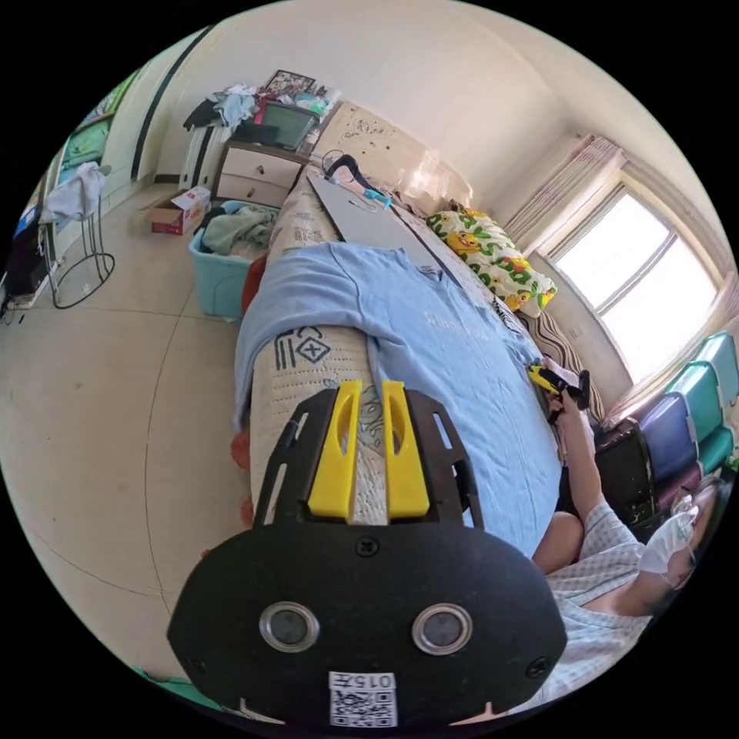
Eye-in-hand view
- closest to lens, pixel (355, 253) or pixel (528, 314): Pixel (355, 253).
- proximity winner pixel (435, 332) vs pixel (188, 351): Pixel (435, 332).
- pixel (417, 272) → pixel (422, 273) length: 1.8in.
